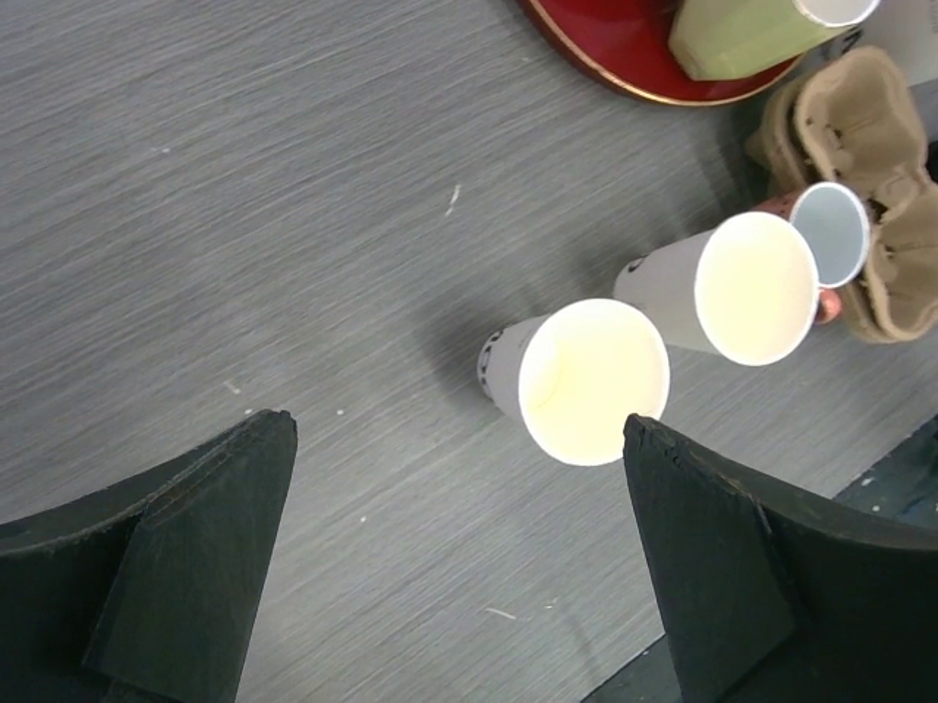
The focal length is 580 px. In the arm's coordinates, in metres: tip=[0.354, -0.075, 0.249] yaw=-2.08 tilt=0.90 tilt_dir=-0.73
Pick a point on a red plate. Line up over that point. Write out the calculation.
Red plate: pixel (613, 37)
Going straight down, the gripper lands at: (364, 379)
Error right in the picture ≈ 0.175 m
Error up in the picture ≈ 0.246 m
Picture right, in the arm's axes = (cos(yaw), sin(yaw)) = (cos(-2.08), sin(-2.08)) = (-0.487, -0.873)
Picture up, in the arm's axes = (-sin(yaw), cos(yaw)) = (0.873, -0.487)
Move = error right × picture right + error up × picture up = 0.175 × (-0.487, -0.873) + 0.246 × (0.873, -0.487) = (0.130, -0.273) m
New position = tip + move = (0.354, -0.075) + (0.130, -0.273) = (0.484, -0.348) m
Distance to move = √(0.130² + (-0.273)²) = 0.302 m
Lined up before moving (within 0.02 m)? 0.302 ≥ 0.02, so no
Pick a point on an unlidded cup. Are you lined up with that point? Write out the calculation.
Unlidded cup: pixel (730, 292)
Going straight down, the gripper lands at: (364, 379)
Error right in the picture ≈ 0.223 m
Error up in the picture ≈ 0.057 m
Picture right, in the arm's axes = (cos(yaw), sin(yaw)) = (cos(-2.08), sin(-2.08)) = (-0.487, -0.873)
Picture up, in the arm's axes = (-sin(yaw), cos(yaw)) = (0.873, -0.487)
Move = error right × picture right + error up × picture up = 0.223 × (-0.487, -0.873) + 0.057 × (0.873, -0.487) = (-0.059, -0.222) m
New position = tip + move = (0.354, -0.075) + (-0.059, -0.222) = (0.295, -0.297) m
Distance to move = √((-0.059)² + (-0.222)²) = 0.230 m
Lined up (within 0.02 m)? 0.230 ≥ 0.02, so no
